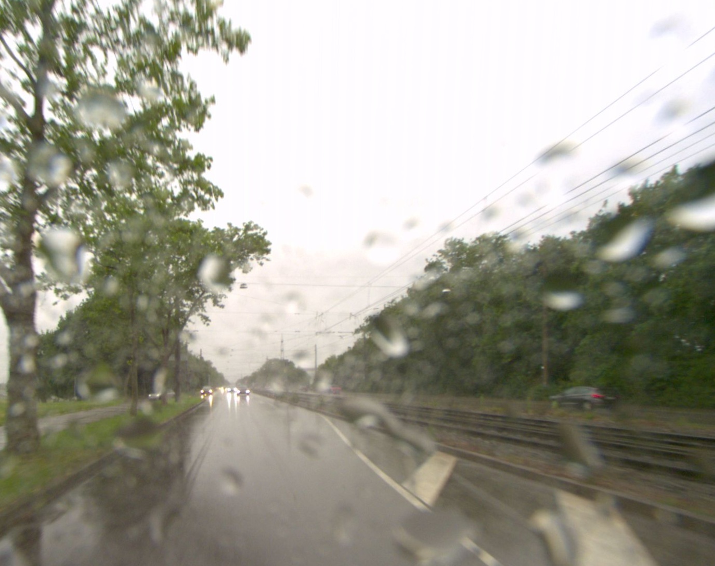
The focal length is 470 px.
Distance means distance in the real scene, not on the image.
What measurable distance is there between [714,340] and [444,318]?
91.6 feet

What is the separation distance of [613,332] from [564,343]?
7.45m

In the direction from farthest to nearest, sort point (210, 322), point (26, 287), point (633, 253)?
point (633, 253), point (210, 322), point (26, 287)

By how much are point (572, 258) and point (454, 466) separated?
145 feet

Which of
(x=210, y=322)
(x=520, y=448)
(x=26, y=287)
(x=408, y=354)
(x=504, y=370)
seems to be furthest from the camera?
(x=408, y=354)

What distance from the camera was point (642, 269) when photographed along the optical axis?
121 ft

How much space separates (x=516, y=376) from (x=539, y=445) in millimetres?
35981

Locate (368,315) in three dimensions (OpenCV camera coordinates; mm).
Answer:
(998, 5494, 80920)

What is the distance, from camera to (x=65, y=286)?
58.5 ft

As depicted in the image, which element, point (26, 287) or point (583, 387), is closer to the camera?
point (26, 287)

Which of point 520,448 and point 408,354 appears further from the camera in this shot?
point 408,354

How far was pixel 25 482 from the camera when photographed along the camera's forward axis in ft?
19.6

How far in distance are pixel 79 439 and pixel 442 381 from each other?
174ft

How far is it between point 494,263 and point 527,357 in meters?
13.3

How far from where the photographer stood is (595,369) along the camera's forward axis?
3929 cm

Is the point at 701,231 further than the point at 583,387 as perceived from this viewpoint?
No

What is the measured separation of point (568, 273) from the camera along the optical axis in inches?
1982

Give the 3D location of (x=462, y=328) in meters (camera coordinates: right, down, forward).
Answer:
(11.21, 5.61, 59.68)

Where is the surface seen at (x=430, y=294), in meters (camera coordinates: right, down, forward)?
(7.12, 1.58, 55.97)

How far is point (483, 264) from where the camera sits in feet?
183

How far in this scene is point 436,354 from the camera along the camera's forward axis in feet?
210

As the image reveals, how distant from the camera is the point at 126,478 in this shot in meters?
7.41

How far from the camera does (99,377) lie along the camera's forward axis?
60.8 metres
